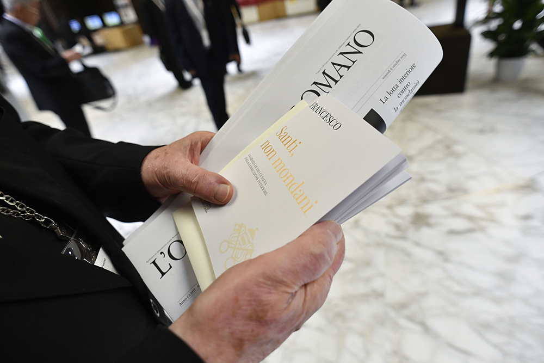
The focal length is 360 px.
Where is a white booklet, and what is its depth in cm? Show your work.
Location: (288, 185)
Edge pixels: (189, 253), (373, 128)
Apparent size = sqrt((373 - 189)^2 + (253 - 128)^2) = 222 px
Actual size: about 18.0 cm
Depth = focal length * actual size / apparent size = 360 * 18.0 / 222 = 29.2 cm
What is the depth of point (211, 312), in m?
0.246
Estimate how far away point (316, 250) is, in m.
0.256
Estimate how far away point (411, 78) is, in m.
0.315
